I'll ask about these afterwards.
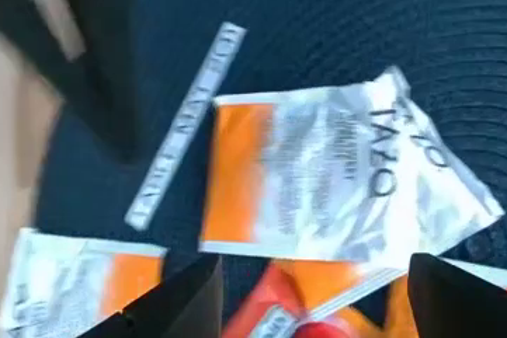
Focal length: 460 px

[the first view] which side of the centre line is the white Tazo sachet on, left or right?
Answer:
right
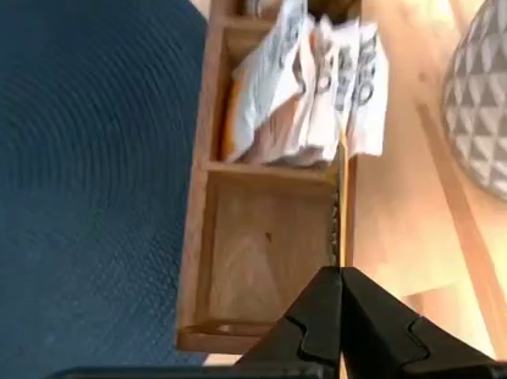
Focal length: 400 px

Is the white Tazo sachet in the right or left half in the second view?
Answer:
right
